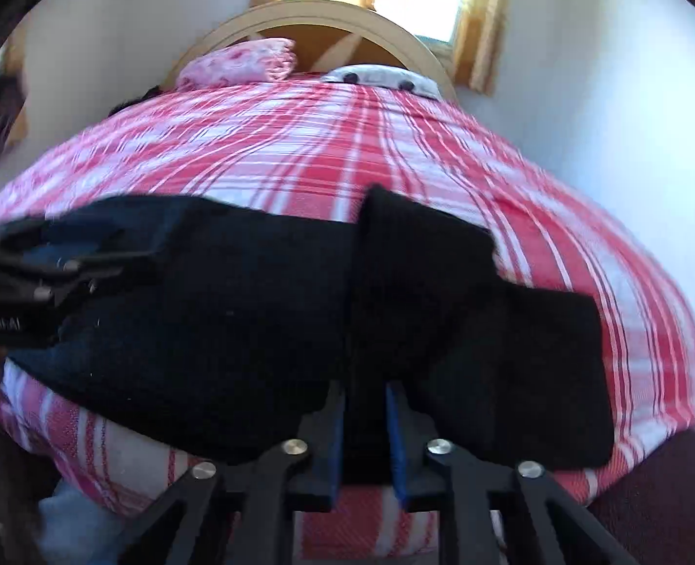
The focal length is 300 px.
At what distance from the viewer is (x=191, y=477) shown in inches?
2.36

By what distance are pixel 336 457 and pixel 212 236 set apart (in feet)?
0.350

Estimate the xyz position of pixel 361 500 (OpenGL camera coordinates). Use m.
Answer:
(0.004, -0.078, -0.087)

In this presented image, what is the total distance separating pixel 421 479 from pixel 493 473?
20mm

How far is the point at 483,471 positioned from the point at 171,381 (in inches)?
4.02

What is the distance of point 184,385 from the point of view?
3.48 inches

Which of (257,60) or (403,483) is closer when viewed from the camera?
(403,483)

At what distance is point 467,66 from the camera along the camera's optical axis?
1.421 meters

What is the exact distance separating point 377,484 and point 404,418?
0.107 ft

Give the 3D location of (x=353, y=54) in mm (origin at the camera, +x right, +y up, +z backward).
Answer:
(19, 1375, -1426)

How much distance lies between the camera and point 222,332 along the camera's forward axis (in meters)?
0.101

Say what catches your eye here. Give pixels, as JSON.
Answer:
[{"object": "black pants", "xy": [242, 326]}]

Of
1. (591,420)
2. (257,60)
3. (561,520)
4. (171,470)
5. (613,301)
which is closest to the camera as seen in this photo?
(561,520)

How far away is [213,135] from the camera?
0.421 meters

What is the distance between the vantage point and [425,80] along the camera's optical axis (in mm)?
1267

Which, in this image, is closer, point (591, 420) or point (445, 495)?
point (445, 495)

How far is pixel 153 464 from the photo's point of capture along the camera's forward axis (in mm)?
82

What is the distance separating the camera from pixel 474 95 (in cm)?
153.0
